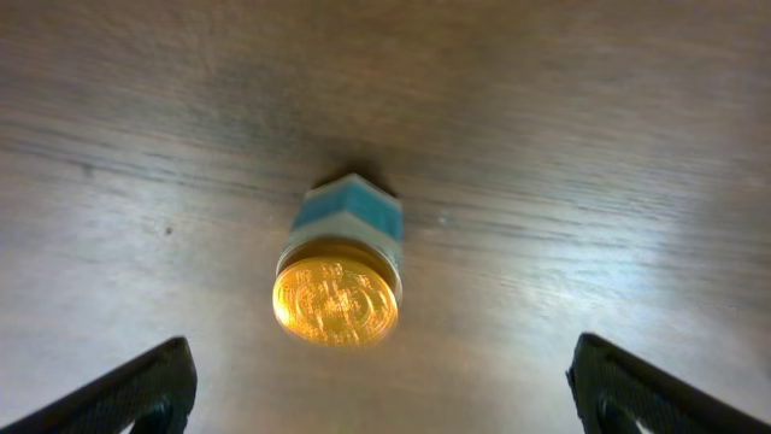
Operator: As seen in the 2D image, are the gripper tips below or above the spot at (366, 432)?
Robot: above
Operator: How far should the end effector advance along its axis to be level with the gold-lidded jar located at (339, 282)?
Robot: 0.8 in
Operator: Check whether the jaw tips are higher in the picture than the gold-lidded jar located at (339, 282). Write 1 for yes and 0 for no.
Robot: 0
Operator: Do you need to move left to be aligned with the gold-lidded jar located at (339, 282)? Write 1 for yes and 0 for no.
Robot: 1
